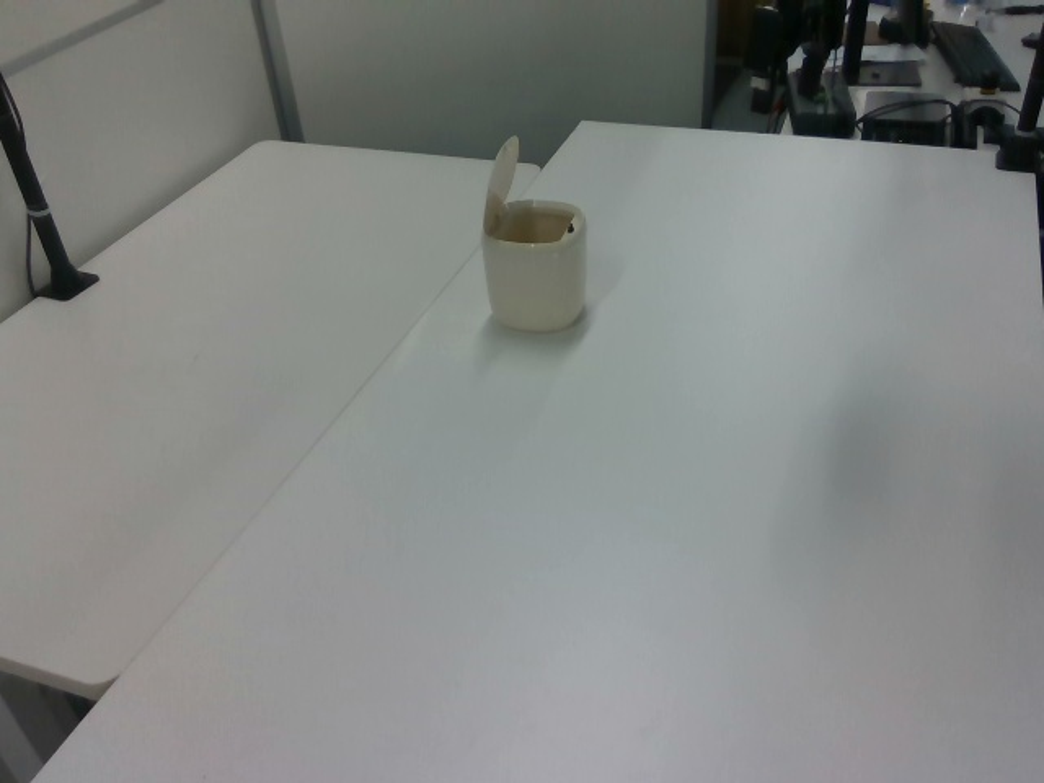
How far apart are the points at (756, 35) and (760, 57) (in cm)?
3.3
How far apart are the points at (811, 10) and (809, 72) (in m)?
0.085
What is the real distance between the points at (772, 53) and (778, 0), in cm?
5.3
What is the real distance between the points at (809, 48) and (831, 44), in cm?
2.2
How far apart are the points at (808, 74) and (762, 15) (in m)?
0.134
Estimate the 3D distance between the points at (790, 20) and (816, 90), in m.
0.117
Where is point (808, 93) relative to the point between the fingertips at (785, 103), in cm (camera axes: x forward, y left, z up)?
2.5, -3.1, 1.8
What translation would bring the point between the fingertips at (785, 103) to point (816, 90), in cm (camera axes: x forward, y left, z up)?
1.7, -3.7, 1.9
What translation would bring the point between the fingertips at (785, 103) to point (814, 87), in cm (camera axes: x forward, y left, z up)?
1.7, -3.6, 2.2
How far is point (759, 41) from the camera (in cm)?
95.3
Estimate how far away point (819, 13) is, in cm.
98.4
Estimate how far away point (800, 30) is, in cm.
96.8
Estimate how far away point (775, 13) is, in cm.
93.8
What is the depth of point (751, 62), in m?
0.967
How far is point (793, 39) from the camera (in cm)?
96.8
